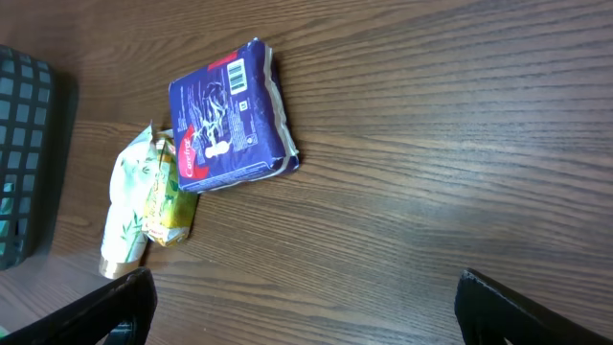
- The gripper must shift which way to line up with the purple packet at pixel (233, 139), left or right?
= left
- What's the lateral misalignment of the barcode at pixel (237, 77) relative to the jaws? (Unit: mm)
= 65 left
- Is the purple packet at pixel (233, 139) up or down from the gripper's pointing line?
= down
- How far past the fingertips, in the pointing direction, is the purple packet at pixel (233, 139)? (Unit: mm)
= 208
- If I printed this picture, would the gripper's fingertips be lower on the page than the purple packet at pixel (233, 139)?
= yes
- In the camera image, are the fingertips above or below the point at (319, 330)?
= above
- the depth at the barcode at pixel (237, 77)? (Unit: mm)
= 296
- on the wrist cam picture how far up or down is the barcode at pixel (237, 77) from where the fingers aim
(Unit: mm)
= 30 up
